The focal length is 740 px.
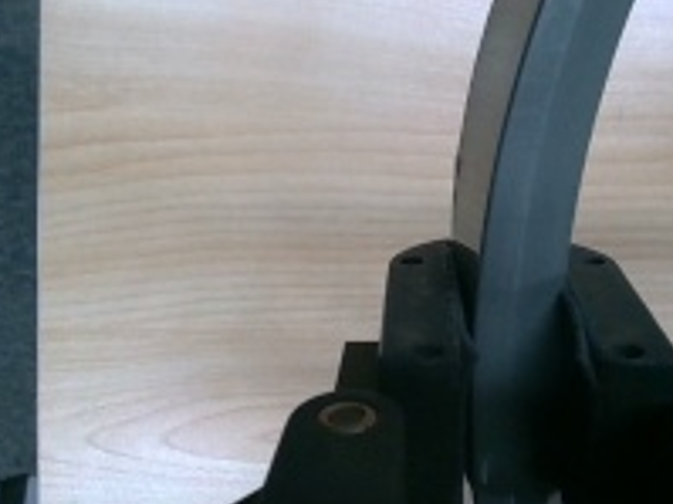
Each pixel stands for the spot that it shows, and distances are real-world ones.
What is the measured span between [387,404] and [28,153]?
0.927 metres

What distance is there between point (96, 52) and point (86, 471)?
0.543 feet

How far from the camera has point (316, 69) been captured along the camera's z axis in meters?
0.307

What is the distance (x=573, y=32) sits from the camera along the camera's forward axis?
7.9cm

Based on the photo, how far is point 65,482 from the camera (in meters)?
0.302

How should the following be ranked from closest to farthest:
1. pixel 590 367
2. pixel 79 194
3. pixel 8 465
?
pixel 590 367
pixel 79 194
pixel 8 465

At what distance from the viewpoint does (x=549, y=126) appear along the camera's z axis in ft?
0.267

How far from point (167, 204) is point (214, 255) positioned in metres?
0.027

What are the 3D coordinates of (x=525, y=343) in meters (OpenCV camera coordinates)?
(0.023, 0.011, 0.087)

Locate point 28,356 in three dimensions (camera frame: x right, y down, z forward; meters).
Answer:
(-0.362, 0.125, 0.918)

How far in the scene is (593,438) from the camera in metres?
0.075

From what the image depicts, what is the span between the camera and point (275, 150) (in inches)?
12.07

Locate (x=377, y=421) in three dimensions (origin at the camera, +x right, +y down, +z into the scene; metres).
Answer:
(0.004, 0.017, 0.071)

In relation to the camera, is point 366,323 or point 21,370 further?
point 21,370

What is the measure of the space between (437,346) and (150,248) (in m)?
0.240

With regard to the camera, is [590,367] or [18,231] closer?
[590,367]

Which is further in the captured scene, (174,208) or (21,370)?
(21,370)

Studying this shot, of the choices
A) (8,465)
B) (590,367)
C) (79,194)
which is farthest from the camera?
(8,465)

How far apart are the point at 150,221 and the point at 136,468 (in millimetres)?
99

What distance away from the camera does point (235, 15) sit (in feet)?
1.000

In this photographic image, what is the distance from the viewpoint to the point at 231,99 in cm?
30.5

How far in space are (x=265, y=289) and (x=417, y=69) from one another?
0.368ft

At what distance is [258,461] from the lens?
12.10 inches
